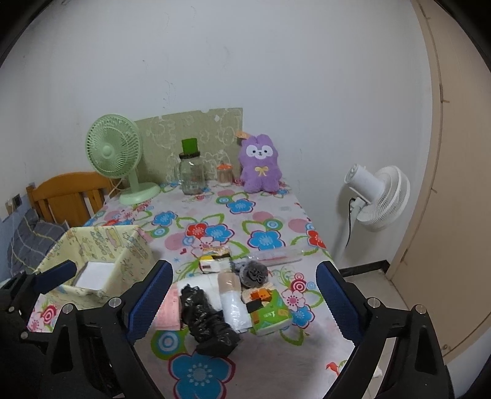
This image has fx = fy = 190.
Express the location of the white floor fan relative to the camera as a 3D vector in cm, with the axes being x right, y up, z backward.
(52.7, 6.5, -57.7)

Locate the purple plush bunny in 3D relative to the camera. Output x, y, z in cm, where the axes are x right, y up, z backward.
(4.7, 18.3, -61.5)

